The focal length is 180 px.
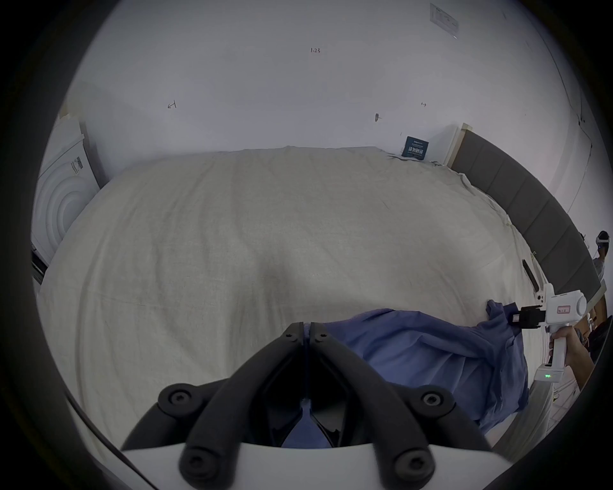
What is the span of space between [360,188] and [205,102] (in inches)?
30.18

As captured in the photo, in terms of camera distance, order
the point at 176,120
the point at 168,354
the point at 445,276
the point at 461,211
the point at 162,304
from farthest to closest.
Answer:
the point at 176,120 > the point at 461,211 > the point at 445,276 > the point at 162,304 > the point at 168,354

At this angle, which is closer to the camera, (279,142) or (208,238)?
(208,238)

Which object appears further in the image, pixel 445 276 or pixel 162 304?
pixel 445 276

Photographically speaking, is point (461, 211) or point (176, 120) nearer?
point (461, 211)

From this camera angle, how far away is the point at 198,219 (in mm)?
359

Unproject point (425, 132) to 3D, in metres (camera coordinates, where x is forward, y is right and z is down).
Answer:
(0.774, 0.690, -0.665)

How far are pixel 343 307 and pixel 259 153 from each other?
646mm

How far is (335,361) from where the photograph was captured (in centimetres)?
6.9

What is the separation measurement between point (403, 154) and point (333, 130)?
0.458 meters

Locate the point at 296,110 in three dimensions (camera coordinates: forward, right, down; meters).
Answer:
(0.665, -0.048, -0.609)

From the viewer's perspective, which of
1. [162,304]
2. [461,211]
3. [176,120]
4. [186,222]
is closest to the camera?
[162,304]

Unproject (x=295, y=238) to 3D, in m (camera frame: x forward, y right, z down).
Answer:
(0.344, -0.023, -0.013)

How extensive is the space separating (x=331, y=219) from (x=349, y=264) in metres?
0.120

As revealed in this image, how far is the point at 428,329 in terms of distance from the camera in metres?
0.214

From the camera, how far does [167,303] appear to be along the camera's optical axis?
22.8cm

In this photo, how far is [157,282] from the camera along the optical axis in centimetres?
24.7

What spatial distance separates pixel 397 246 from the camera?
0.358 meters

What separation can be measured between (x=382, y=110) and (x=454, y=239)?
2.370ft

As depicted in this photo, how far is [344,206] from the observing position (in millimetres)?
431

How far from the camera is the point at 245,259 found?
0.302m

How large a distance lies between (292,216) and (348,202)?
15.6 cm

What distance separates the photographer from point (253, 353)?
20.6 centimetres
